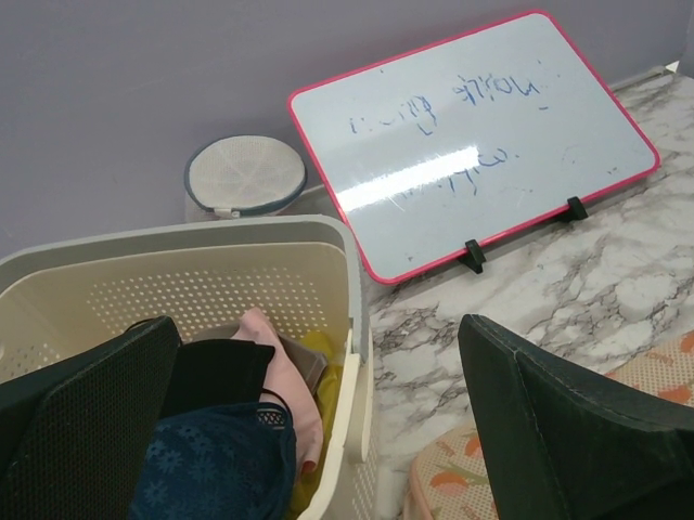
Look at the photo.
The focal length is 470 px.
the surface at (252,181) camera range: 62.7 centimeters
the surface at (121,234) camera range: 43.9 centimeters
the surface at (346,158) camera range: 60.2 centimeters
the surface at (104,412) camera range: 10.0 centimeters
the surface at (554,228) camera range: 60.6 centimeters
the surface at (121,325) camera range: 51.2 centimeters
